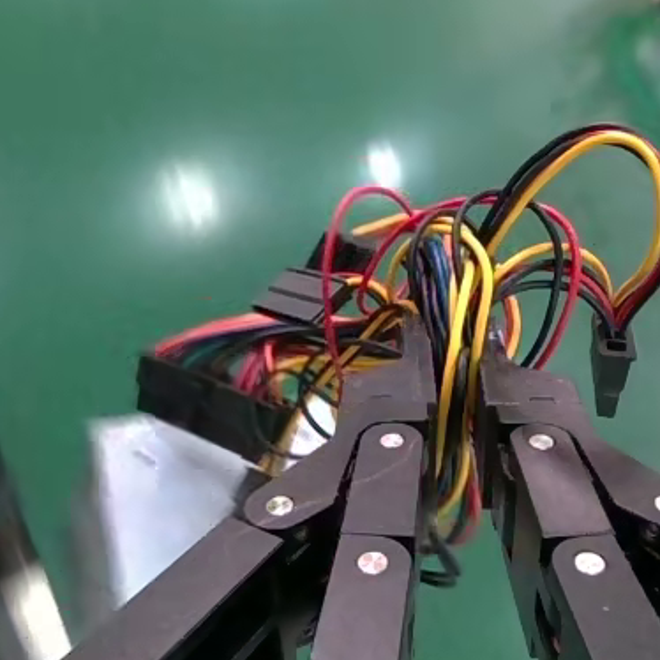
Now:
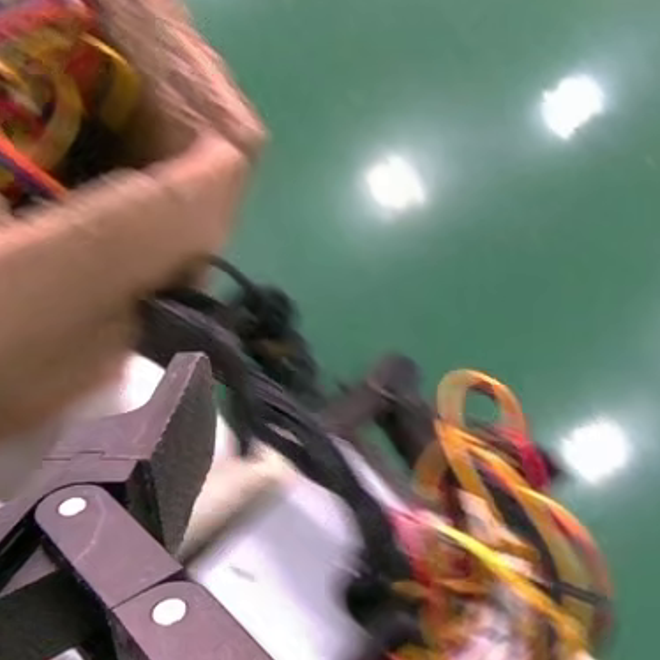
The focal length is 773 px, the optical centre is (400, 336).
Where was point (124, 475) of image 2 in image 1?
on the gripper
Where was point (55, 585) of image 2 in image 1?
on the gripper
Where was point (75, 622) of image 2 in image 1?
on the gripper
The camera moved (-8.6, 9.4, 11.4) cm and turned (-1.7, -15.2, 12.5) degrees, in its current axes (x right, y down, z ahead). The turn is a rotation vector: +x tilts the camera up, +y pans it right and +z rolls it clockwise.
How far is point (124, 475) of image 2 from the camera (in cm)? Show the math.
Match in image 1: it moves with the camera, so can't triangulate
Depth by eye ≈ 10.7 cm
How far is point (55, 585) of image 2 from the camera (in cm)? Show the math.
Match in image 1: it moves with the camera, so can't triangulate
Depth by eye ≈ 9.4 cm
